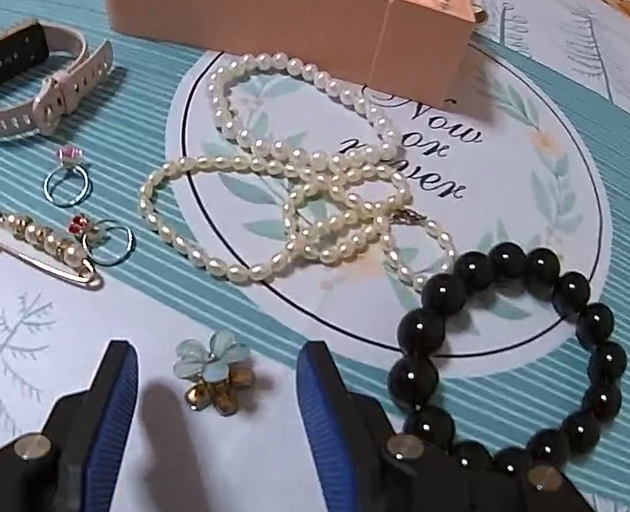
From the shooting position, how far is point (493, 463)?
0.409 feet

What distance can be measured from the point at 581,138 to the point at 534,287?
0.367ft

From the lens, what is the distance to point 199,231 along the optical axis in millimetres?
159

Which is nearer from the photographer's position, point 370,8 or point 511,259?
point 511,259

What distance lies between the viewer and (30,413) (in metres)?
0.117

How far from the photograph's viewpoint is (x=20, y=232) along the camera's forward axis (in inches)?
5.61

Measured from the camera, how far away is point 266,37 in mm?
200

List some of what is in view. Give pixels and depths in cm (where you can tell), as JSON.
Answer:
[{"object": "pearl necklace", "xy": [294, 172]}, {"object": "pink tray", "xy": [279, 13], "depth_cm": 18.9}, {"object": "matching flower earring", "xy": [219, 376], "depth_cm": 12.6}]

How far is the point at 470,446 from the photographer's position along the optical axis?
12.4 centimetres

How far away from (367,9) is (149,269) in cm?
13.3

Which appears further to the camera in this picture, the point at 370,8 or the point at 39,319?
the point at 370,8

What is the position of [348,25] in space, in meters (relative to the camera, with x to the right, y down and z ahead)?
(0.017, -0.095, 0.188)

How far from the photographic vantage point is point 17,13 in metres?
0.215

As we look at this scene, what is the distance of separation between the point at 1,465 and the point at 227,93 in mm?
170

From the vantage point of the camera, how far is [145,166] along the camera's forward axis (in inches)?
6.67

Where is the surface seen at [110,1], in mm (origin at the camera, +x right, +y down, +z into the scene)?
(-94, -123, 195)

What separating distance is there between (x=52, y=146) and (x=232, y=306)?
99 millimetres

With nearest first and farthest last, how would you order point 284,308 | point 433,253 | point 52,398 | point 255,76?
point 52,398 → point 284,308 → point 433,253 → point 255,76
